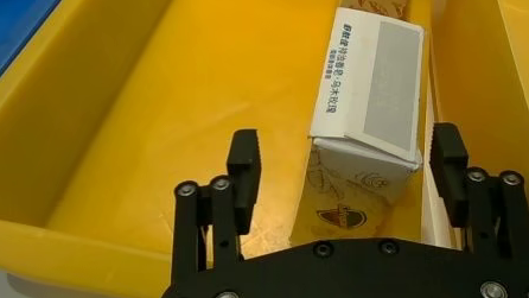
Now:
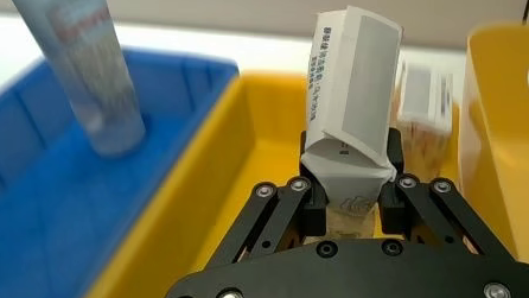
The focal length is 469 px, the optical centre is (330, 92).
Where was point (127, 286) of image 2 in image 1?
[15, 126]
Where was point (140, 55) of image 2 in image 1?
out of view
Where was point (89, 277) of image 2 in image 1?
out of view
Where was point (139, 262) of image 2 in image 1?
[29, 98]
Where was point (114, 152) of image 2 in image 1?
out of view
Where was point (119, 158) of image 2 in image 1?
out of view
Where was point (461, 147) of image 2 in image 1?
out of view
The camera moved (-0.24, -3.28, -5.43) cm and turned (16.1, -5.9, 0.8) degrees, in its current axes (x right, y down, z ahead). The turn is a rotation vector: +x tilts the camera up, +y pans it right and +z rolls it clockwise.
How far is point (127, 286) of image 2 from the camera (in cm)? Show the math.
Same point in image 1: (15, 126)
Lens distortion: small
With the camera's turn undone = (15, 126) rotated by (-16.1, 5.9, -0.8) degrees = (66, 263)
Disparity in x = 66 - 127 = -61 px
Pixels from centre = 66 - 330 = -264 px
Depth = (focal length * move right - pixels from centre * move ahead) / disparity = (469 * (-0.24) - (-264) * (-5.43)) / (-61) = (-112.56 - 1433.52) / (-61) = -1546.08 / (-61) = 25.3 cm
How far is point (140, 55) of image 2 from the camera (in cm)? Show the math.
Same point in image 1: out of view, so can't triangulate
Depth by eye: about 41.2 cm
